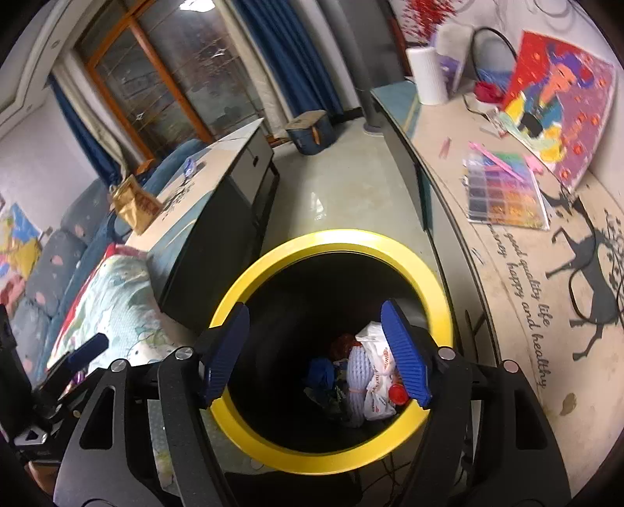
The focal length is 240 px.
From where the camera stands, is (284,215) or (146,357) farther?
(284,215)

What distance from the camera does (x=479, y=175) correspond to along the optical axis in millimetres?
320

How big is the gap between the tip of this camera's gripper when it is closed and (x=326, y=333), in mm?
313

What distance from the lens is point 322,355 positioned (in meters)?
0.43

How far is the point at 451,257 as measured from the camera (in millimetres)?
422

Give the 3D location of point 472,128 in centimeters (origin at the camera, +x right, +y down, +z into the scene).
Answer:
(40.4, -30.2, 44.5)

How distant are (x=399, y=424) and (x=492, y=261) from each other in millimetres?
241

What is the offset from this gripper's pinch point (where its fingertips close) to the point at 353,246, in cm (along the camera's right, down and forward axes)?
(4.8, -3.9, 14.5)

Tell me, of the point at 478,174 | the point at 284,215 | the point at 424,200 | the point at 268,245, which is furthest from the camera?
the point at 284,215

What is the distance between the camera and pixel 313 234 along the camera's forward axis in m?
0.30

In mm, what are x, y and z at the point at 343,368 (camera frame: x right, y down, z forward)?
(56, 213, 388)

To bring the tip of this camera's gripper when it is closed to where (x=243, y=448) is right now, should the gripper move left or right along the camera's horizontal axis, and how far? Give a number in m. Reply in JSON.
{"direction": "left", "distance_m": 0.064}

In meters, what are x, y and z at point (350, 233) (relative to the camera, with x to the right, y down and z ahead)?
(0.045, -0.018, 0.279)

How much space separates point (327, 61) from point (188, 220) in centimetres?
159.5

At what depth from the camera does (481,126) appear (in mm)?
435

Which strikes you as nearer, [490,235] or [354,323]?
[490,235]

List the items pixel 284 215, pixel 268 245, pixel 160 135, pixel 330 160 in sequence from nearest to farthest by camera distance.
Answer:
pixel 268 245 < pixel 284 215 < pixel 330 160 < pixel 160 135

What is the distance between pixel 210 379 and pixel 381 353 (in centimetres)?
31.7

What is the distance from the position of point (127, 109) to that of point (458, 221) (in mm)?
3104

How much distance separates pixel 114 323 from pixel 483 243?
577mm

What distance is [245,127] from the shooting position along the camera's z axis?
1.37 m

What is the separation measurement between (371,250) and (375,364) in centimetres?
19.3

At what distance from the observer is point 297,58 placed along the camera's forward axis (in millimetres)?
1335

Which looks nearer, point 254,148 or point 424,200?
point 424,200

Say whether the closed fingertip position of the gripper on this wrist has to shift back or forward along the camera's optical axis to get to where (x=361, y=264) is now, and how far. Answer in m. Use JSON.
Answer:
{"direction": "forward", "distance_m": 0.160}

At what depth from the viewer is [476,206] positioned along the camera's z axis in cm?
28.9

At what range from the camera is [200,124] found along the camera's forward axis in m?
1.99
